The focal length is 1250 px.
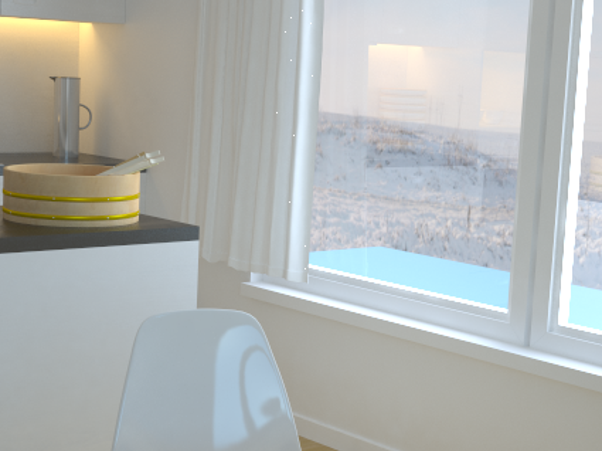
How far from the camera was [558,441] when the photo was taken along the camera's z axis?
3.88 meters

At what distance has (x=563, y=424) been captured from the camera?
3861 mm

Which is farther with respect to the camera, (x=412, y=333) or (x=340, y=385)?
(x=340, y=385)

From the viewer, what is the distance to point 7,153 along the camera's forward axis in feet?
18.6

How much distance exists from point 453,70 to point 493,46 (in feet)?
0.62

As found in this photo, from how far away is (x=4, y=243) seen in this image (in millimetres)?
3134

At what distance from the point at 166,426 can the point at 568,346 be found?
1757mm

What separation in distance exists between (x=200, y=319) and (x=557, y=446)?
1.71m

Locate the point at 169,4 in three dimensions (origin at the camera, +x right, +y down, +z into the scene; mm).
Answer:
(-555, -930, 5344)

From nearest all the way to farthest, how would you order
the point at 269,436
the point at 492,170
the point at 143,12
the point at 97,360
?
the point at 269,436 < the point at 97,360 < the point at 492,170 < the point at 143,12

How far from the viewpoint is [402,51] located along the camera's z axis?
175 inches

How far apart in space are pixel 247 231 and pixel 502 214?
1.11 m

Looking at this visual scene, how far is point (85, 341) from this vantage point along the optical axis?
3.32 meters

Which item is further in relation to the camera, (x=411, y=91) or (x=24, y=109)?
(x=24, y=109)

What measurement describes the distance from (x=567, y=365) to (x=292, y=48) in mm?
1617

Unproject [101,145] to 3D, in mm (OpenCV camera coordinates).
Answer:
(-917, -367, 5808)

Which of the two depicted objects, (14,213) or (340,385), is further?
(340,385)

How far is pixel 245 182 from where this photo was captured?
4813 mm

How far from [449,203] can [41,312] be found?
1.62 m

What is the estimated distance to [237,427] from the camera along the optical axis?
8.52ft

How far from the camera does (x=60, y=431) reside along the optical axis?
3.30 metres

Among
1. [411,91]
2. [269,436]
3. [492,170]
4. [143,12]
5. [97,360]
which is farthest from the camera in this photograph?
[143,12]

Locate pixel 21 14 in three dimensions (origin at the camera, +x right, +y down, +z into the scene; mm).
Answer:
(-1160, -875, 5281)
